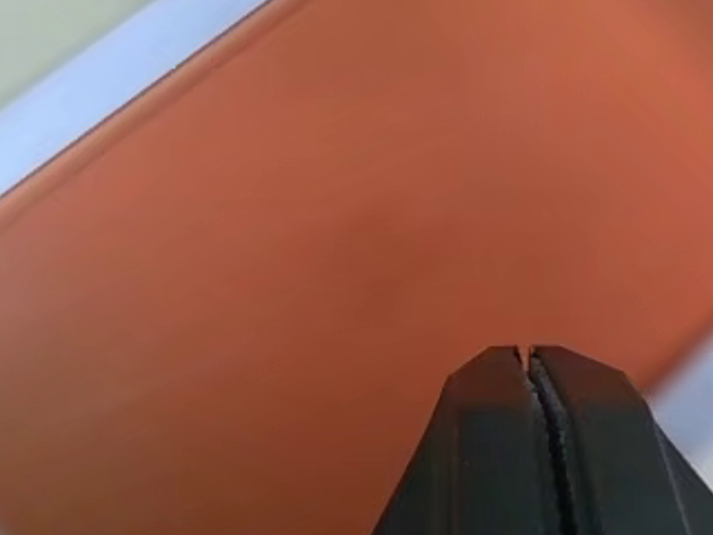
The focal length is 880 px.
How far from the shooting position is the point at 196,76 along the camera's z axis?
4.84 inches

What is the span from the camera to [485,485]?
67 mm

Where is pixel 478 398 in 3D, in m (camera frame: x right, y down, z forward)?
(0.011, 0.012, 0.077)

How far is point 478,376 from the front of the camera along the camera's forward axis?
0.083 m

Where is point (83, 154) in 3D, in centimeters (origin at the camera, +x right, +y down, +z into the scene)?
(-3.5, -1.5, 11.9)

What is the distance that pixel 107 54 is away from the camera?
13.0cm

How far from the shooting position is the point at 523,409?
0.076m

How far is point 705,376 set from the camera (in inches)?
4.45

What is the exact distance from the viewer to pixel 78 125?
123 mm

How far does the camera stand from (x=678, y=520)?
0.064 m

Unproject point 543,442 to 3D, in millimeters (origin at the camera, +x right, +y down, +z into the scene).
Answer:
(16, 15, 74)

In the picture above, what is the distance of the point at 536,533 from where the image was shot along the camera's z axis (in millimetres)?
63
